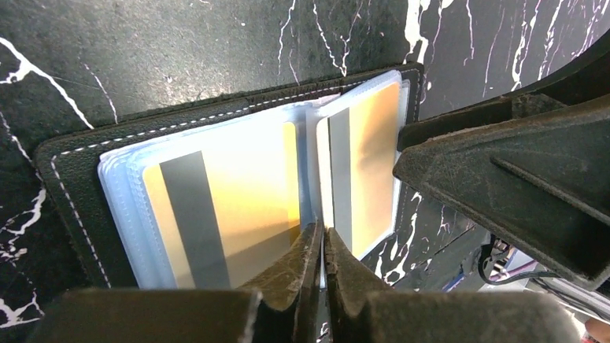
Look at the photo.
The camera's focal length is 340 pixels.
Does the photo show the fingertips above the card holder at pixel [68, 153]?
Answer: No
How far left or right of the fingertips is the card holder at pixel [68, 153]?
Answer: Left: 6.3 cm
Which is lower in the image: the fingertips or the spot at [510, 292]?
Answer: The spot at [510, 292]
